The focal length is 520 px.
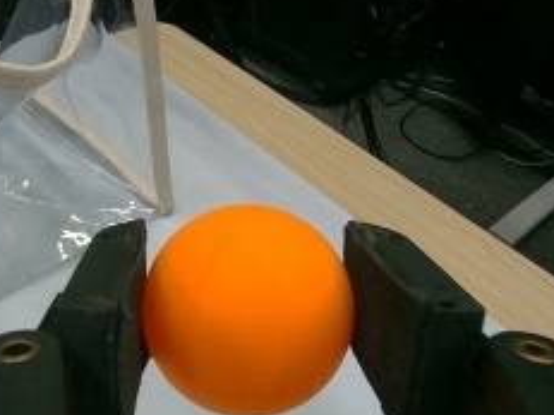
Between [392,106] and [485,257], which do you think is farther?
[392,106]

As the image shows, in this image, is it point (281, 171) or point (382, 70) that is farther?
point (382, 70)

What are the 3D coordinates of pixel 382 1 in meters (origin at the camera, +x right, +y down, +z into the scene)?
(0.321, -0.643, 1.722)

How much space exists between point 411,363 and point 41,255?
0.275 m

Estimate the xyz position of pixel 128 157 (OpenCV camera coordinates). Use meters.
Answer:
(-0.108, -0.036, 0.368)

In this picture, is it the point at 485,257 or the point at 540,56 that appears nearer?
the point at 485,257

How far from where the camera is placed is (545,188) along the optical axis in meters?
1.534

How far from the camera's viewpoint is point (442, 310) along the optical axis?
7.4 centimetres

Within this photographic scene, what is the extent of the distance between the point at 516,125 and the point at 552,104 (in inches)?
5.91

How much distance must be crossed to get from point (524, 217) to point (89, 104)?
1297 mm

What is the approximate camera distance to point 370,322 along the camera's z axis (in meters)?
0.089

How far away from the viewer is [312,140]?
1.551ft

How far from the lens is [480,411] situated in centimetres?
7.3

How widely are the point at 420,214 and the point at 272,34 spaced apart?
134.4cm

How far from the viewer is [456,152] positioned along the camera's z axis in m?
1.647

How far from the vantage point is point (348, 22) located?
155.7cm

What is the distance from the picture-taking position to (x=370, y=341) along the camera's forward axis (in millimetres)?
89

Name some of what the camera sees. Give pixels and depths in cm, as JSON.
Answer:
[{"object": "wooden strip", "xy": [418, 219], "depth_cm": 41.9}]
